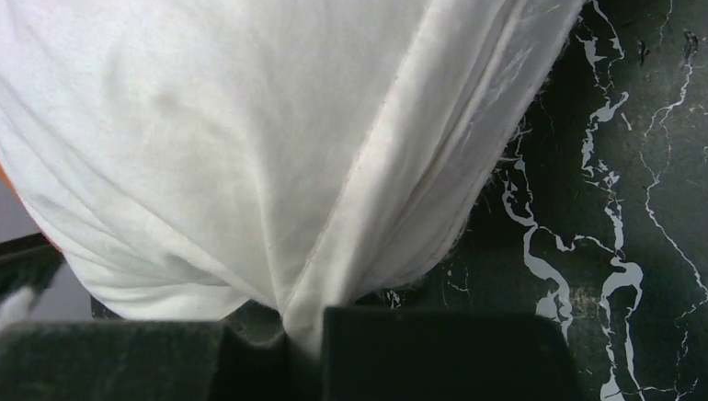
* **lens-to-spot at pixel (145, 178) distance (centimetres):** 10.1
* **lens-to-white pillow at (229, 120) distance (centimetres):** 9.2
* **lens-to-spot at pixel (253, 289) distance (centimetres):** 9.9
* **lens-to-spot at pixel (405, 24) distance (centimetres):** 8.8
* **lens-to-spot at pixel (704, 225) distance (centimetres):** 22.0
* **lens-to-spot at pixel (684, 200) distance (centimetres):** 22.5
